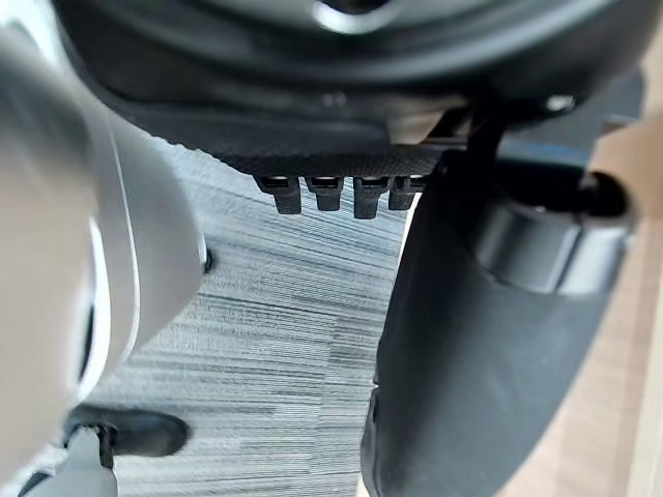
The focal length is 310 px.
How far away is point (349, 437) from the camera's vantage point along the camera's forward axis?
2.068 ft

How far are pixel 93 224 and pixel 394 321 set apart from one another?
0.486 ft

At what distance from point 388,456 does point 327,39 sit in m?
0.078

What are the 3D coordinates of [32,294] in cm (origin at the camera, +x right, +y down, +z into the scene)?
(-11.6, 1.2, 11.3)

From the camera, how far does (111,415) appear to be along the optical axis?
1.529 feet

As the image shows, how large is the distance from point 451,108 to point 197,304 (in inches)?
21.66

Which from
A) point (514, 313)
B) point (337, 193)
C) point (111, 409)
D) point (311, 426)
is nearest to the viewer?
point (514, 313)

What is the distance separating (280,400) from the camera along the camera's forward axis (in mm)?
576

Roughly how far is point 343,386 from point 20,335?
572 mm

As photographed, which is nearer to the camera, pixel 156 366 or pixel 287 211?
pixel 287 211

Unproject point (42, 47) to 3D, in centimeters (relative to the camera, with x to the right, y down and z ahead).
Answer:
(-13.3, -9.5, 13.0)

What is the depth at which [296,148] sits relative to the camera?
6.4 centimetres

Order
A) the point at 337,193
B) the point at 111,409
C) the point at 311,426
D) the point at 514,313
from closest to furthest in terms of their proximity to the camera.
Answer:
the point at 514,313 → the point at 337,193 → the point at 111,409 → the point at 311,426

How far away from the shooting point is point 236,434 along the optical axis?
21.53 inches

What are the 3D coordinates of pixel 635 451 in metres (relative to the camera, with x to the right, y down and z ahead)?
(0.267, 0.174, 0.277)

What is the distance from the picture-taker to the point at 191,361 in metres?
0.517

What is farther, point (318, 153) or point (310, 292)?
point (310, 292)

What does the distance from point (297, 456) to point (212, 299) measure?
0.342 meters

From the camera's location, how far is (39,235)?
11.4 cm

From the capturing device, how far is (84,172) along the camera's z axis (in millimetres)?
135

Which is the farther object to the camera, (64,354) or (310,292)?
(310,292)

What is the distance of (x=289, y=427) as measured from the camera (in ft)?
1.916

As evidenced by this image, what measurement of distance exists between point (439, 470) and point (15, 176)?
15.6 centimetres
